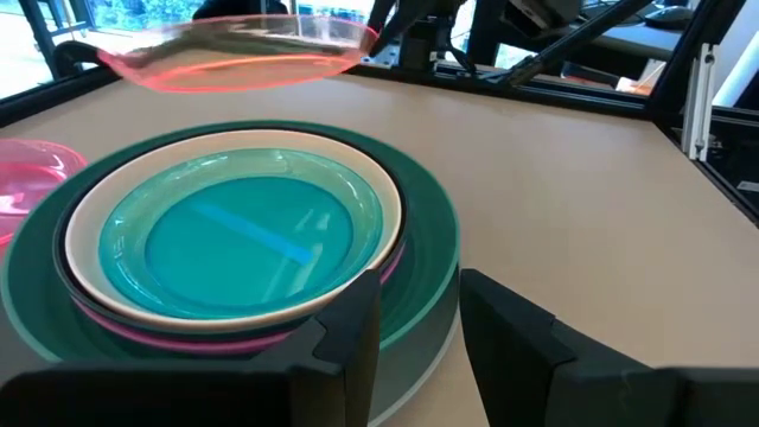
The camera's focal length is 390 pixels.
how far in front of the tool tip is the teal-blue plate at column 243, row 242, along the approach 119 millimeters
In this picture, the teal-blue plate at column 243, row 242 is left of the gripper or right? Left
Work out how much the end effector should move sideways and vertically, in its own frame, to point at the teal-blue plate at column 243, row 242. Left: 96 millimeters, down: 39 millimeters
